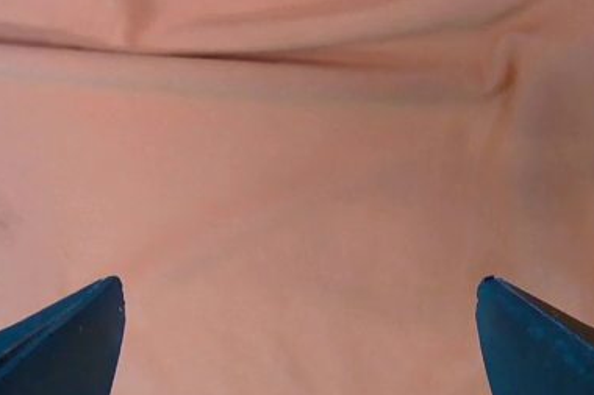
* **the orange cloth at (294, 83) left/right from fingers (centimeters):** left 0.2
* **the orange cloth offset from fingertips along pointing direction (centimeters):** 9.1
